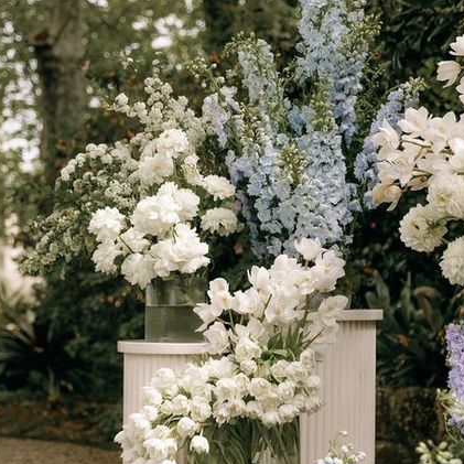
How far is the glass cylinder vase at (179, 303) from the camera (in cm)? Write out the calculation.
Edge pixels: (177, 276), (177, 342)
Real span ≈ 23.8 cm
Apparent span = 342 - 276 = 66 px
Focal length ≈ 1030 px
Depth = focal length * real span / apparent span = 1030 * 23.8 / 66 = 371.4 cm
